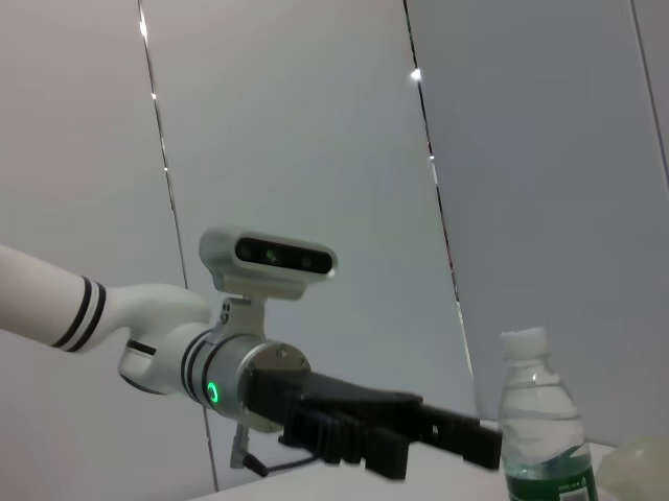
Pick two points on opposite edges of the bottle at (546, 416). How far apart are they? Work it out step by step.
Real span ≈ 5.5 cm
Edge pixels: (499, 424), (579, 411)
Span in the image = sqrt((579 - 499)^2 + (424 - 411)^2) = 81 px
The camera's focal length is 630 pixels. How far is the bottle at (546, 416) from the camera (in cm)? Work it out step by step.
Depth = focal length * real span / span in the image = 630 * 5.5 / 81 = 42.8 cm
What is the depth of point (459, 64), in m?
0.898
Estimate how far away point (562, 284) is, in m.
0.771
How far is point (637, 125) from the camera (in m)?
0.644
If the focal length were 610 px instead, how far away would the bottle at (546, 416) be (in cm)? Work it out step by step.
Depth = focal length * real span / span in the image = 610 * 5.5 / 81 = 41.4 cm
